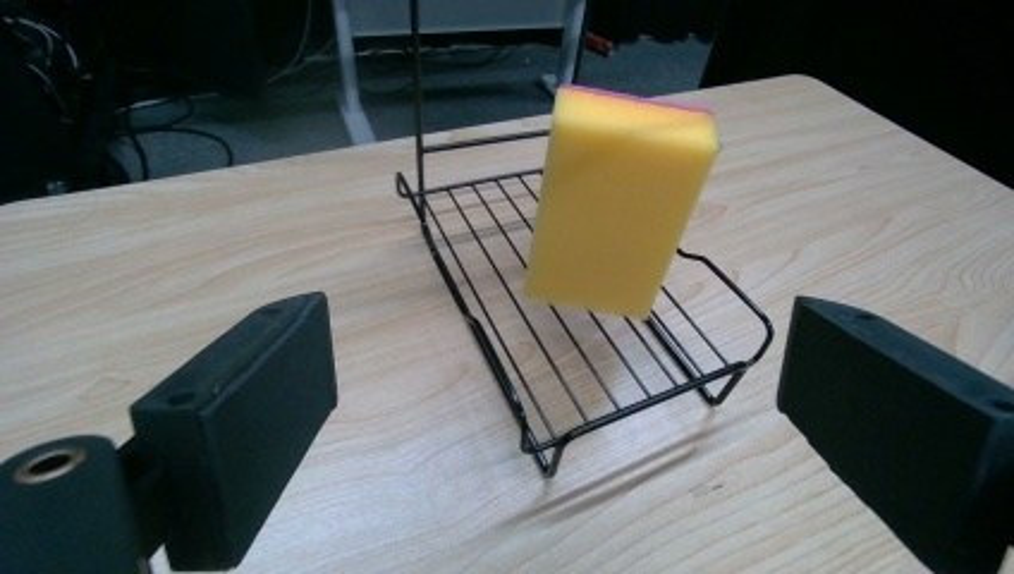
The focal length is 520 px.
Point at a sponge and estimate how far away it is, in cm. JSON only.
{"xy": [620, 199], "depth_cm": 22.9}
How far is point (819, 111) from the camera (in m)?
0.548
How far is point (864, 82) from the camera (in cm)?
99.3
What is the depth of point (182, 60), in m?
1.427
